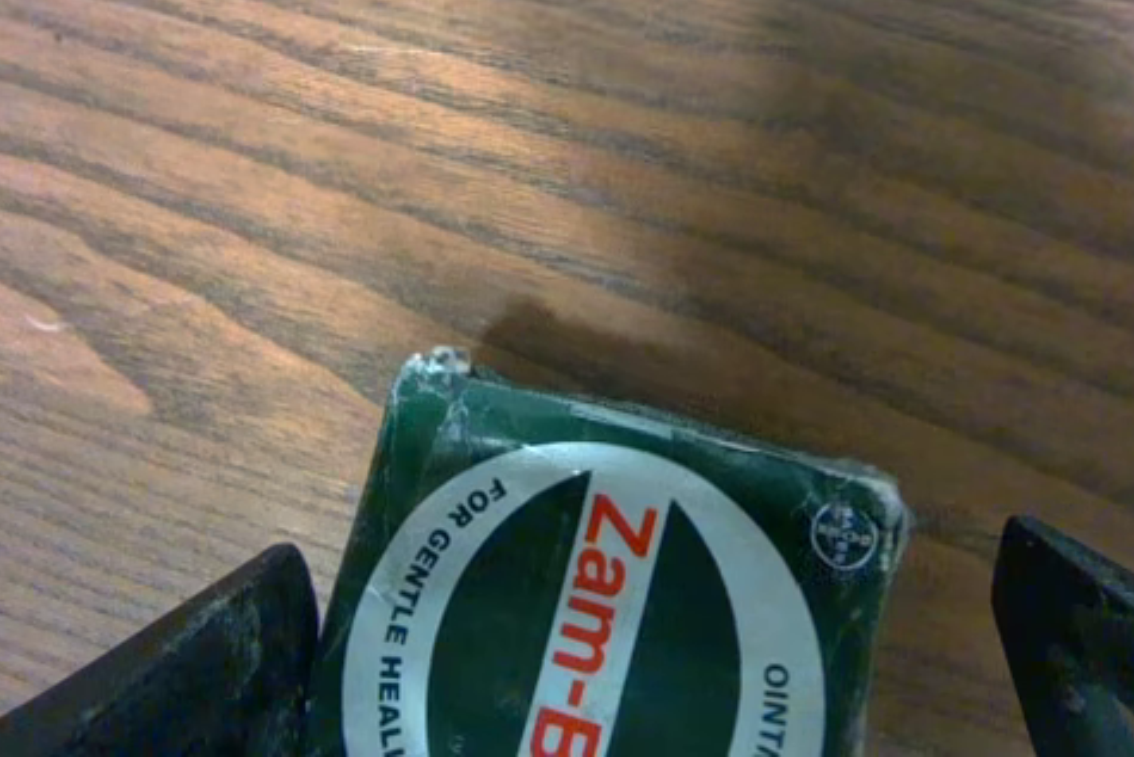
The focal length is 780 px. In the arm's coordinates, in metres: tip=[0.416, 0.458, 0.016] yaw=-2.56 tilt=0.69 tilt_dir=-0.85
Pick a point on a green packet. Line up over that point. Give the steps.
Green packet: at (621, 567)
Going straight down, the gripper lands at: (635, 607)
Offset right in the picture ≈ 0.000 m
Offset up in the picture ≈ 0.005 m
Picture right, in the arm's axes = (cos(yaw), sin(yaw)) = (cos(-2.56), sin(-2.56)) = (-0.836, -0.549)
Picture up, in the arm's axes = (-sin(yaw), cos(yaw)) = (0.549, -0.836)
Move = offset right × picture right + offset up × picture up = 0.000 × (-0.836, -0.549) + 0.005 × (0.549, -0.836) = (0.003, -0.004) m
Goal = tip + move = (0.416, 0.458) + (0.003, -0.004) = (0.419, 0.454) m
Distance to move = √(0.003² + (-0.004)²) = 0.005 m
Lined up already (within 0.02 m)? 0.005 < 0.02, so yes
